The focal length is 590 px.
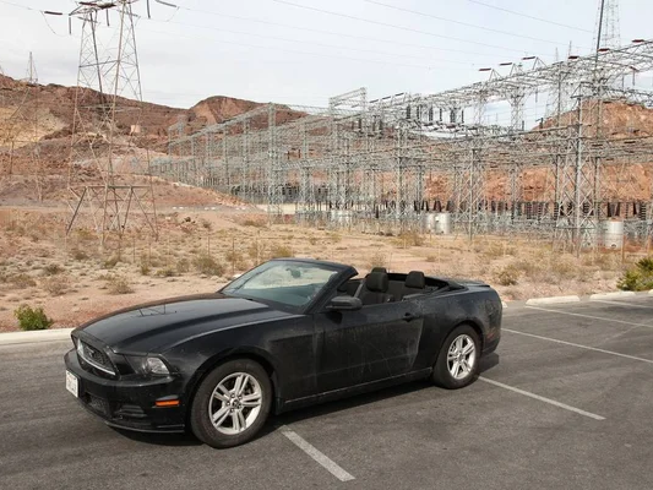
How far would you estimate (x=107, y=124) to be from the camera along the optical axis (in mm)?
24809

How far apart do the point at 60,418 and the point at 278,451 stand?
6.57 feet

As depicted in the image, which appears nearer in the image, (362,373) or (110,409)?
(110,409)

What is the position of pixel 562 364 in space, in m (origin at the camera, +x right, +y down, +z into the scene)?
(3.00, 1.52, 7.52)

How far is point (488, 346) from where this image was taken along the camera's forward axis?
6588mm

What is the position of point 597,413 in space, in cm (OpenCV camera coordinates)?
(257, 160, 562)

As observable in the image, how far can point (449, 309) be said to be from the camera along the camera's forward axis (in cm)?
611

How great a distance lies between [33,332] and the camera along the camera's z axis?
26.7 ft

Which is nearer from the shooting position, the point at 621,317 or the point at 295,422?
the point at 295,422

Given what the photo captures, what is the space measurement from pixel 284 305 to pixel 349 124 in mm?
47257

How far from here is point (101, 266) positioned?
1836 cm

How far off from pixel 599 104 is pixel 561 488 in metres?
31.9

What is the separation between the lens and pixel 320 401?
498 cm

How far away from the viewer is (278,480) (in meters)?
3.97

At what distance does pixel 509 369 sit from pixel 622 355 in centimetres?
206

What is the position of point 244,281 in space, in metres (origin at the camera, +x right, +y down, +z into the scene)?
(-0.85, 0.38, 6.10)

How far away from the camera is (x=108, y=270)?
1759cm

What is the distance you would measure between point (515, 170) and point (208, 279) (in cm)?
3680

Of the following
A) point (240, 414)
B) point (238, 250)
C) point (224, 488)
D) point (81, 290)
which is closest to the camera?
point (224, 488)

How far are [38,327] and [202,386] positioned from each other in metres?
5.59

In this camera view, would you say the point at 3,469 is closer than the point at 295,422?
Yes

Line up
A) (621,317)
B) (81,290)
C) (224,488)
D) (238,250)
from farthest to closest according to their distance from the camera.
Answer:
1. (238,250)
2. (81,290)
3. (621,317)
4. (224,488)

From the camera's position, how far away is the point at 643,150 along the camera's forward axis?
111 ft
